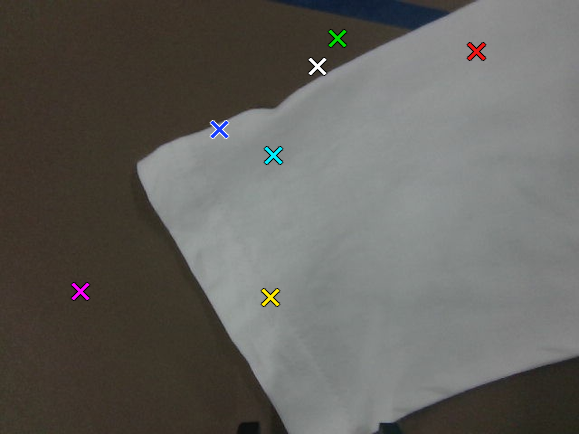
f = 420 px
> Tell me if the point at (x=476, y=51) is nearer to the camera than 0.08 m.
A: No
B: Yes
A
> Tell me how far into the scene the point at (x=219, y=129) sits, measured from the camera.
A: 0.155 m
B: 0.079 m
A
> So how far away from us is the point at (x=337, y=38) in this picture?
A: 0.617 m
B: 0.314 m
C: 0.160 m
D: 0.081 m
C
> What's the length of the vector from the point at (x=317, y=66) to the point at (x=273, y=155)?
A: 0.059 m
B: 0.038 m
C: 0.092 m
B
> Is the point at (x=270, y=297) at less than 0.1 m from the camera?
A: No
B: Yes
A
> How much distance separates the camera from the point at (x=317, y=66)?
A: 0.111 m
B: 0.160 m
B
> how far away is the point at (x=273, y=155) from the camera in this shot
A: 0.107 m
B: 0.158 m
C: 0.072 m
B
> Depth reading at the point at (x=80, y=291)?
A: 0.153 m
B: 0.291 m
A
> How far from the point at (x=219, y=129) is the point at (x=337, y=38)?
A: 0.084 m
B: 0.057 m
B
